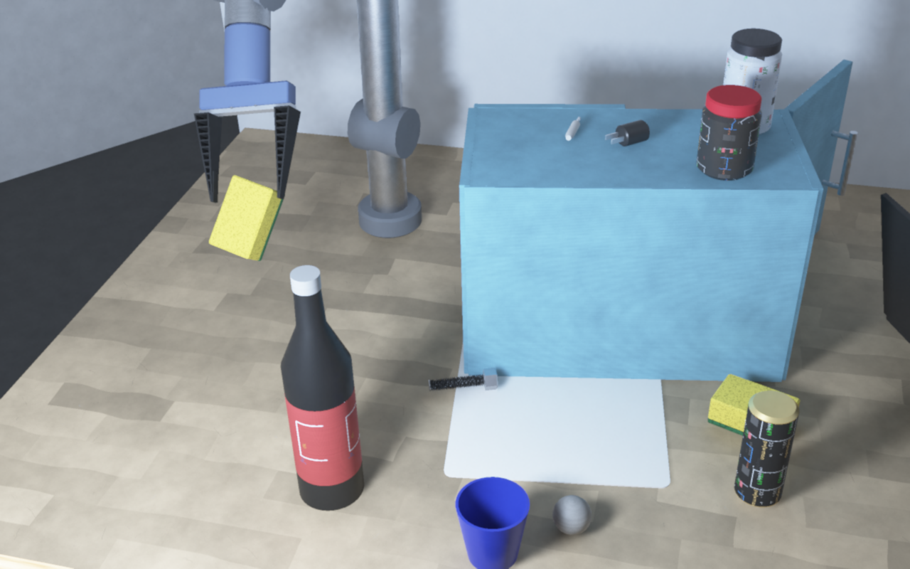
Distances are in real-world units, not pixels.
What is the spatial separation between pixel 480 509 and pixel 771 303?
1.474ft

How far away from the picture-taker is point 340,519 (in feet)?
3.966

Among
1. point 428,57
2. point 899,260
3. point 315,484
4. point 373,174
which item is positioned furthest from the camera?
point 428,57

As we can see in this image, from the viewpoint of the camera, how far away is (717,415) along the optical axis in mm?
1311

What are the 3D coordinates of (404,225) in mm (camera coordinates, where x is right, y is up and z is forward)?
(-79, 93, 1686)

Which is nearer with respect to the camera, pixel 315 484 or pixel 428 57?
pixel 315 484

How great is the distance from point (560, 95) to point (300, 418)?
904 mm

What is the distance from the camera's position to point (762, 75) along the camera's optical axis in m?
1.281

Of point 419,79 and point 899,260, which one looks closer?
point 899,260

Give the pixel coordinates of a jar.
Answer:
(756, 67)

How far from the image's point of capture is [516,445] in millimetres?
1298

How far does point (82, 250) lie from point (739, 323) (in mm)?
2048

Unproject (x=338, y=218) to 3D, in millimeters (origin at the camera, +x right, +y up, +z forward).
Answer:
(-190, 107, 1749)

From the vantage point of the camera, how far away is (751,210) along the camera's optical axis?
4.074ft

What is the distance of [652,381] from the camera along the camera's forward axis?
1.390 m

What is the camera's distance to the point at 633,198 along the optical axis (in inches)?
48.92

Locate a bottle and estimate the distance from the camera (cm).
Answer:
[320, 402], 112.9 cm

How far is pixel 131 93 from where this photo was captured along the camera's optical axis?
3.319 meters

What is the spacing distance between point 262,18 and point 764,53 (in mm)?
624
